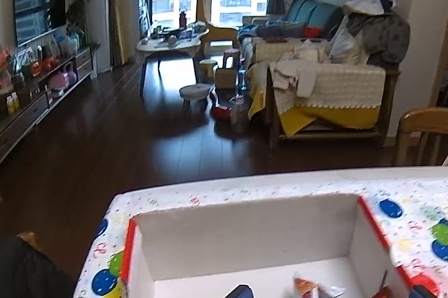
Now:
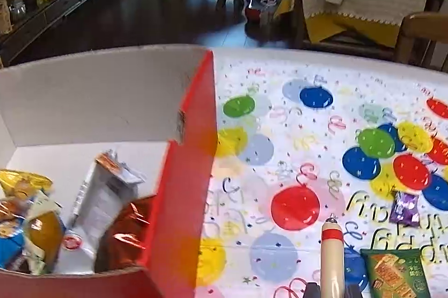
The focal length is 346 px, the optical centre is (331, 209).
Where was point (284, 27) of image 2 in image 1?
[255, 124]
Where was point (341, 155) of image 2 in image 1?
[430, 248]
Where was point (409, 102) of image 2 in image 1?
[446, 198]
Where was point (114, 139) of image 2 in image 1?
[270, 265]
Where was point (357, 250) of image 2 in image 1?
out of view
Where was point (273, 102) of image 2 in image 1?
hidden
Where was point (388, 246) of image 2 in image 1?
out of view
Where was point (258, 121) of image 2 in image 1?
hidden
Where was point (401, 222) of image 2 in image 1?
out of view
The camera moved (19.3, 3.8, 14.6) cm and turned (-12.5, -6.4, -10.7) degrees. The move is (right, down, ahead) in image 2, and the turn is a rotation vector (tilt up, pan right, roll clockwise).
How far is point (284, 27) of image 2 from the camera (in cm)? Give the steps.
Match in image 1: (255, 124)
Lens distortion: too large to triangulate
Depth by eye ≈ 206.7 cm
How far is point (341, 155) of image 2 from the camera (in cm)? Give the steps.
Match in image 1: (430, 248)
Lens distortion: small
Corrected for the turn = (430, 248) rotated by (12.5, 6.4, 10.7) degrees = (470, 195)
Shift in x = 470 - 341 = 129 px
Pixels from centre = 470 - 331 = 139 px
Depth = (focal length * move right - pixels from centre * move ahead) / shift = (346 * 19.3 - 139 * 14.6) / 129 = (6677.8 - 2029.4) / 129 = 4648.4 / 129 = 36.0 cm
